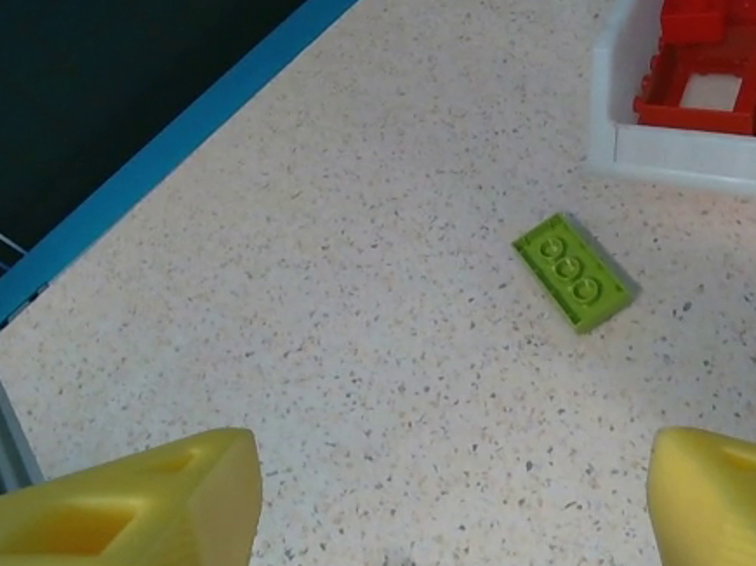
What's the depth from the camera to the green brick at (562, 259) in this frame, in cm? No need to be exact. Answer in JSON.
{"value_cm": 35}
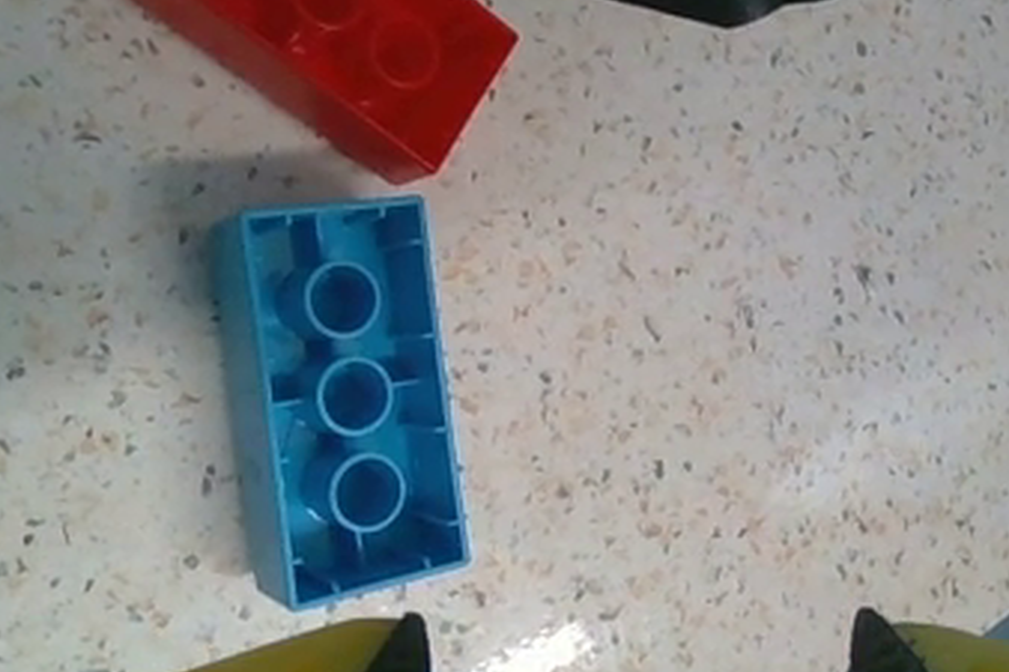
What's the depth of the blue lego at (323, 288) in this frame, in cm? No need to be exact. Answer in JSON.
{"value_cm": 19}
